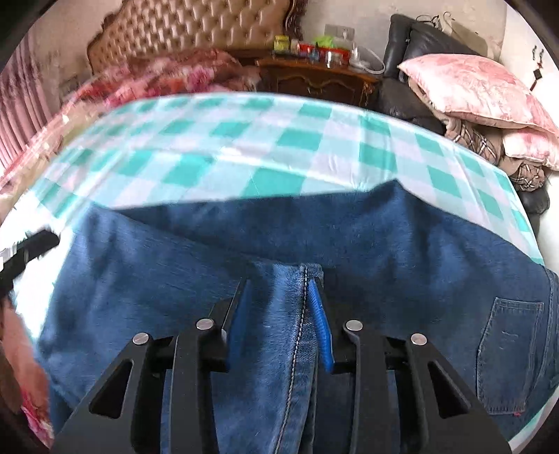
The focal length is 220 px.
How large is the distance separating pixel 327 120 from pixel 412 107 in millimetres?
409

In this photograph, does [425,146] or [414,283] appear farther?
[425,146]

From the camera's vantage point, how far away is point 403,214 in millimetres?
175

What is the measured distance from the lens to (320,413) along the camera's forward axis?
0.10 metres

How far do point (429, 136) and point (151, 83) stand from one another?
1002mm

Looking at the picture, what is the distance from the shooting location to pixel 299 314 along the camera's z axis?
0.13m

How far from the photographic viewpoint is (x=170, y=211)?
7.22 inches

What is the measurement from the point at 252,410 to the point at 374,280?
4.99 inches

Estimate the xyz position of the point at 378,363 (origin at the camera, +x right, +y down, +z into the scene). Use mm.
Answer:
(31, 42, 54)

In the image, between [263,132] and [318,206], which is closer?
[318,206]

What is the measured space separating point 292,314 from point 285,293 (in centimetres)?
1.5

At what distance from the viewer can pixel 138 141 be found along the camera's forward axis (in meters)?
0.31

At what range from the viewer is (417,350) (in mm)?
58

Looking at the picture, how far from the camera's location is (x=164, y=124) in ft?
1.11

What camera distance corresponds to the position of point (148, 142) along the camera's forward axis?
300 mm

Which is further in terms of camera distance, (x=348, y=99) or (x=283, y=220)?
(x=348, y=99)

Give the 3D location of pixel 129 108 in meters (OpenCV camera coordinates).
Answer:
(-0.452, -0.366, 0.443)

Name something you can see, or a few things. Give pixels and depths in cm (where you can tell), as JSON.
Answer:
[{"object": "tufted tan headboard", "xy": [196, 31]}, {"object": "green-and-white checked tablecloth", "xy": [244, 139], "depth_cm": 28.5}, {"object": "folded blue denim pants", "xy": [349, 244], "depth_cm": 16.8}, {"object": "dark wooden nightstand", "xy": [314, 80], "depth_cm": 79.8}, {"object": "stitched hem", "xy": [300, 314], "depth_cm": 13.1}]
